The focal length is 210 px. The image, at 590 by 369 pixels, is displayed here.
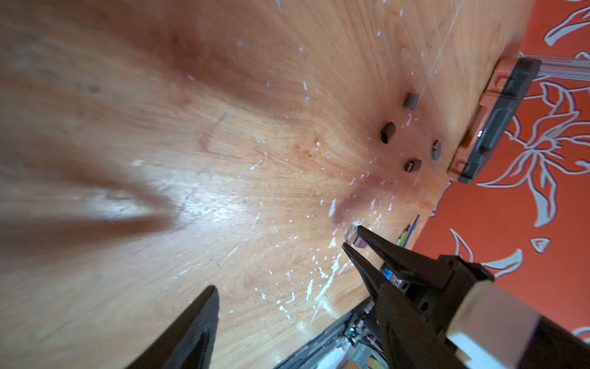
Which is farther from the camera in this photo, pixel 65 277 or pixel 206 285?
pixel 206 285

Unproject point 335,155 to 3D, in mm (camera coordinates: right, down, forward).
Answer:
(30, -18, 171)

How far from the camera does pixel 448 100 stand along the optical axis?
12.34 inches

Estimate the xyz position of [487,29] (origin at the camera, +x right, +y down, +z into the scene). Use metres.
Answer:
(0.281, -0.206, 0.306)

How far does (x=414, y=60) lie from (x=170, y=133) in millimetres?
215

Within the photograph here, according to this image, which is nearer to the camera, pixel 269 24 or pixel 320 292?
pixel 269 24

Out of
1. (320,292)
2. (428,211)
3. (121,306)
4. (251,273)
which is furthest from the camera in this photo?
(428,211)

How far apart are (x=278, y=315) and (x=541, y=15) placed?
821 millimetres

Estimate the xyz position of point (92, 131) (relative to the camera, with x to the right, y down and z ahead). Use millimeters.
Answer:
(-70, -15, 70)

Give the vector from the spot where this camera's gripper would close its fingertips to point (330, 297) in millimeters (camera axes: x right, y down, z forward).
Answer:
(49, 122, 225)

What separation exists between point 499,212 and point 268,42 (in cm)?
85.6

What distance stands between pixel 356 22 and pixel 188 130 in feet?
0.384

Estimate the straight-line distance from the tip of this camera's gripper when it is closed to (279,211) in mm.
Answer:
66

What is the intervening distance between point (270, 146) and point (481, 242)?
83.3 cm

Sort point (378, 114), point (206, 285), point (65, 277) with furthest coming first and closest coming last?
point (378, 114), point (206, 285), point (65, 277)

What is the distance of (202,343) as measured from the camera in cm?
8.3

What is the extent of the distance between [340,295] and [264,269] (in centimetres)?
23.7

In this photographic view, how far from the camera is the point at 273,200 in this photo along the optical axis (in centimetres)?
14.4

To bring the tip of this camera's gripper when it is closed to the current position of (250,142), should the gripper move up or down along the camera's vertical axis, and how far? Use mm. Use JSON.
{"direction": "up", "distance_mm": 69}

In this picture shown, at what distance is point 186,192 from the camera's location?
100 millimetres

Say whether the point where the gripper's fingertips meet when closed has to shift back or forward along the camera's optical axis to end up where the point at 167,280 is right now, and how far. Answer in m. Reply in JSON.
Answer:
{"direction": "forward", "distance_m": 0.018}

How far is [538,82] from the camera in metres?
0.627

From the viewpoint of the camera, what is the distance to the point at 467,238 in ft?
2.244

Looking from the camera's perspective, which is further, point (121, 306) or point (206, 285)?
point (206, 285)

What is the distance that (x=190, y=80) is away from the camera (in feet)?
0.271

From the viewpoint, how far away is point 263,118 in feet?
0.367

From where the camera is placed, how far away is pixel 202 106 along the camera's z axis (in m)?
0.089
